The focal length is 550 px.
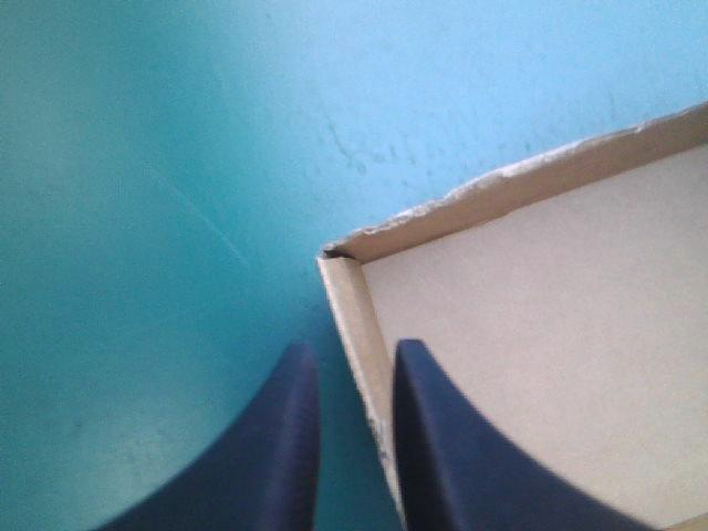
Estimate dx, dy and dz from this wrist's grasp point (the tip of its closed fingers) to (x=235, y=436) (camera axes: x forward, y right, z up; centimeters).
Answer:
(-4.0, -1.8, 0.3)

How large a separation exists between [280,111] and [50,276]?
15.7cm

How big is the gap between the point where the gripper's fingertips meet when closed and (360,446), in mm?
187

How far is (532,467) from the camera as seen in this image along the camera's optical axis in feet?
0.237

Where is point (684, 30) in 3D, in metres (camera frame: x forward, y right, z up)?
(0.294, 0.178, 0.111)

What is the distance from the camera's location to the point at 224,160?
0.306 m

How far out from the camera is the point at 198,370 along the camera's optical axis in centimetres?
29.8

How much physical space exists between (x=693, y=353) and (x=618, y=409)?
45mm

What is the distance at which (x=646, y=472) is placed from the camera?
269mm

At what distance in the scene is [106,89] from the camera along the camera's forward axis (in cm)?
31.1

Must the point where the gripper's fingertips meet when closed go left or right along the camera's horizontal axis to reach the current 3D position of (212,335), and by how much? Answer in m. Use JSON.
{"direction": "left", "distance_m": 0.076}

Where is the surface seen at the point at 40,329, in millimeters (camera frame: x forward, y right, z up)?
(305, -171, -50)

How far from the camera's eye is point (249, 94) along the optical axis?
0.307 metres

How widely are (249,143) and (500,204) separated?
141 mm

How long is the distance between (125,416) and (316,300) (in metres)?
0.121

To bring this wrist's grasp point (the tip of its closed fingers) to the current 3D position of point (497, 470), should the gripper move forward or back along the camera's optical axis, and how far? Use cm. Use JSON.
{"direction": "back", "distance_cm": 5.0}

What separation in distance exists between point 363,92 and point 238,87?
0.070 metres

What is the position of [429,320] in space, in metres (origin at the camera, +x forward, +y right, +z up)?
(0.284, 0.042, -0.043)

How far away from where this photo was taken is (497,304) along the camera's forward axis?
28.1 centimetres

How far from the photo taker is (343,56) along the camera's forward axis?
304 millimetres

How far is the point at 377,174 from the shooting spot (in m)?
0.300

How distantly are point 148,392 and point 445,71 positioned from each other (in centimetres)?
23.8
